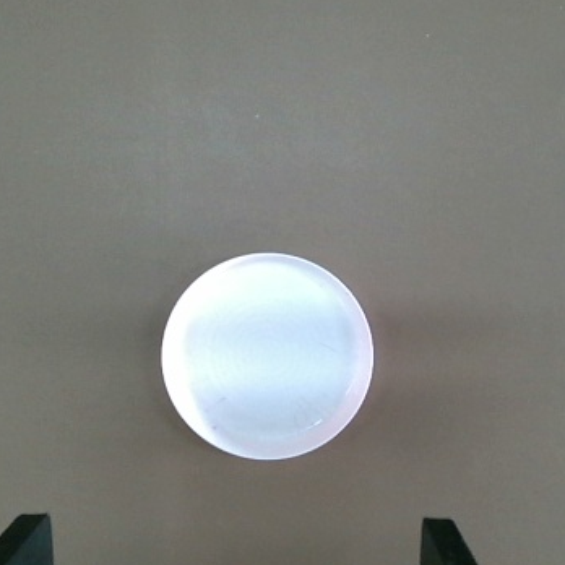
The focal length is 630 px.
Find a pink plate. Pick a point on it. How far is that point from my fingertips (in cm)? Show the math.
Where the fingertips would meet: pixel (243, 533), depth ≈ 16.4 cm
Pink plate: pixel (268, 356), depth ≈ 55.8 cm
Ahead = object depth − fingertip depth = 55.8 − 16.4 = 39.4 cm
Right of the fingertips ≈ -0.4 cm
Down from the fingertips ≈ -1.4 cm
Straight-line distance = √(ahead² + right² + down²) = √(39.4² + (-0.4)² + (-1.4)²) = 39.4 cm
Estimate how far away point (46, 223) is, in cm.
54.7
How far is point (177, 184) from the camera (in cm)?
54.5
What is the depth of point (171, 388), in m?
0.55
